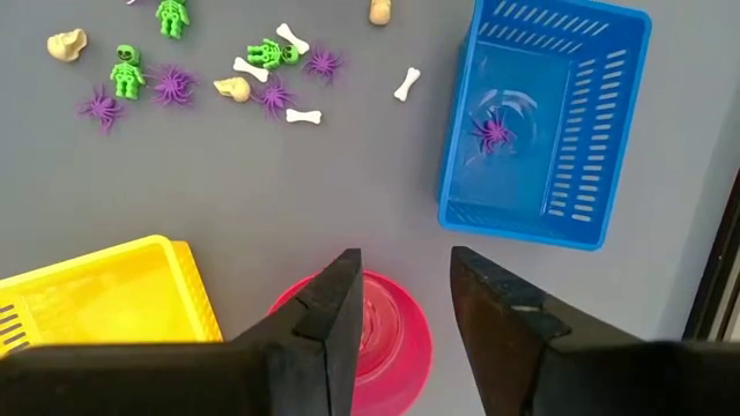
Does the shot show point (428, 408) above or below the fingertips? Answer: Point (428, 408) appears below the fingertips in the shot.
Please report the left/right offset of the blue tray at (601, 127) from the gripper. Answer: I'd say 0.15 m right.
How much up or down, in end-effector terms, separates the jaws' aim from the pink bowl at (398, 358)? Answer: Shift 0.16 m down to line up.
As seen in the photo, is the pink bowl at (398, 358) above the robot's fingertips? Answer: No.
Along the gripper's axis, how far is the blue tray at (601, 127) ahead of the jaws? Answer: I'd say 0.16 m.
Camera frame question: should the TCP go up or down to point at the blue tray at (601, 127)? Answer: The gripper should go up.
